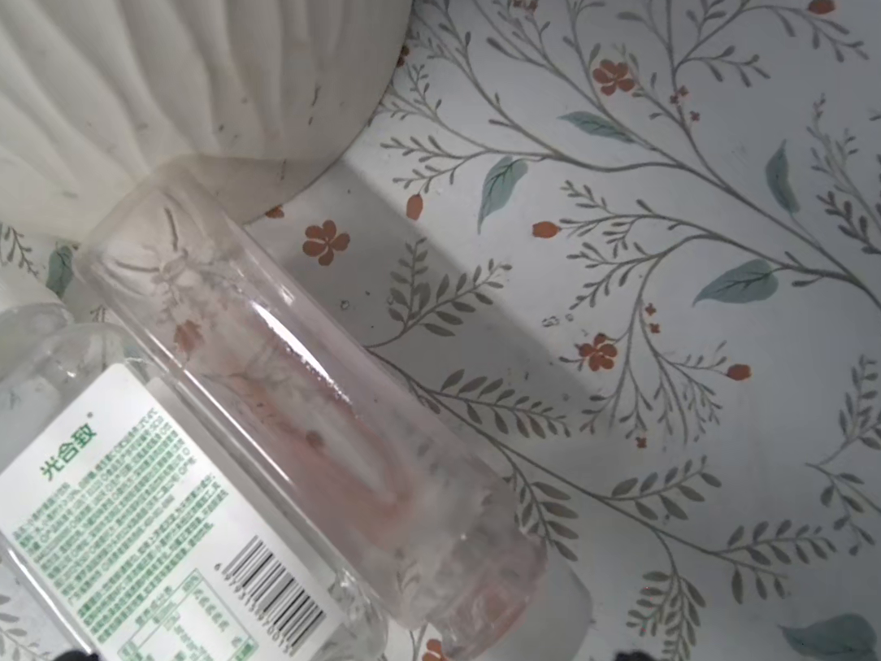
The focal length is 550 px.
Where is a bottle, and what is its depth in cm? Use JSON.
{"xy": [229, 623], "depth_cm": 14.3}
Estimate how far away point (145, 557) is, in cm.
14.7
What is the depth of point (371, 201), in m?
0.210
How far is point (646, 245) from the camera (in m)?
0.206
